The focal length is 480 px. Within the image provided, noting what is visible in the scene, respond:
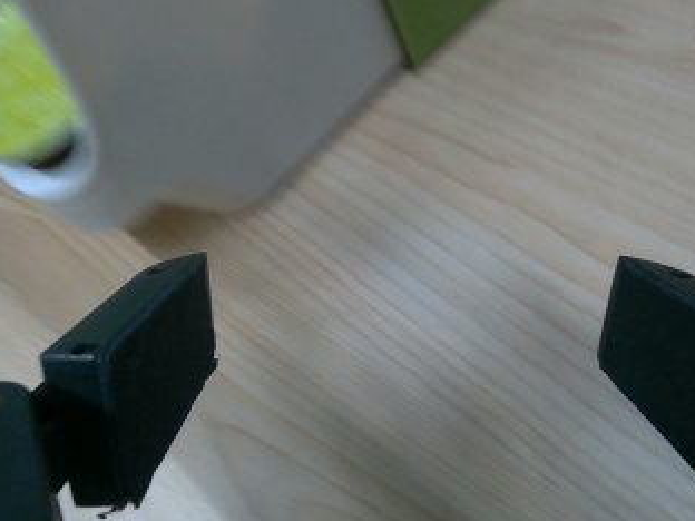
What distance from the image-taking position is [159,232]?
171mm

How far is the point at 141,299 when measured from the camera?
0.066 m

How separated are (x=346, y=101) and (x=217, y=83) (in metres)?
0.062

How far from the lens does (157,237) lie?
17.0 cm

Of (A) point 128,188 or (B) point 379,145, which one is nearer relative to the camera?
(A) point 128,188

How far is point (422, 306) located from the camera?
0.148 m

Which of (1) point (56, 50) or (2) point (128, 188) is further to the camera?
(2) point (128, 188)

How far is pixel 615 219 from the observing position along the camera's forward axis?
6.17 inches

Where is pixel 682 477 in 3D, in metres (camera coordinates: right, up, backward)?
(0.083, -0.054, -0.117)

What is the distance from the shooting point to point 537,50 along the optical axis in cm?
20.2

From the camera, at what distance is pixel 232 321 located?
0.151m

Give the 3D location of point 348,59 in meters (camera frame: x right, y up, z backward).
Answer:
(0.000, 0.070, -0.168)

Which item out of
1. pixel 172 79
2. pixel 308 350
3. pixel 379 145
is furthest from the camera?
pixel 379 145

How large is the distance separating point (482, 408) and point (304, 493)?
0.052 metres

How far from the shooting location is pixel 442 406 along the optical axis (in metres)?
0.132

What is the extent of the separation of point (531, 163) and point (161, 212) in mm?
134

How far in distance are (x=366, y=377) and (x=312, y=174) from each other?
0.258 ft

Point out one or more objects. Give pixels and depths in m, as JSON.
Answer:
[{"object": "tray", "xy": [223, 94], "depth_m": 0.133}]
